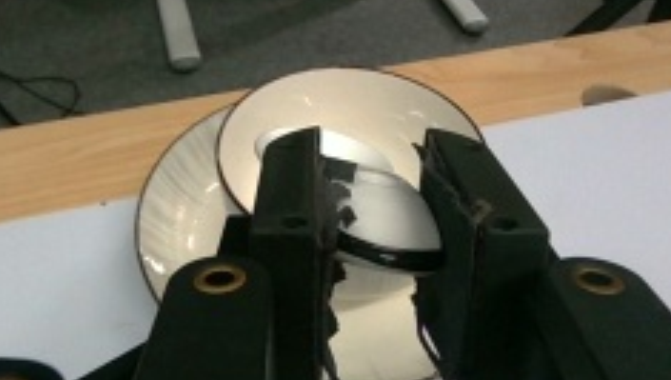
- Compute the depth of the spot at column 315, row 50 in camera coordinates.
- about 149.6 cm
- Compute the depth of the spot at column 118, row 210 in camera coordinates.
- about 31.8 cm
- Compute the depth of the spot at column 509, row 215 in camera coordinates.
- about 8.2 cm
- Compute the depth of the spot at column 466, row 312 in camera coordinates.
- about 8.2 cm
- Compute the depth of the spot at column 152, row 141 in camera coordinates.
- about 38.3 cm
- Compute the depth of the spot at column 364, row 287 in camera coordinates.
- about 24.4 cm
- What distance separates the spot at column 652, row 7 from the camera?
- about 147.9 cm
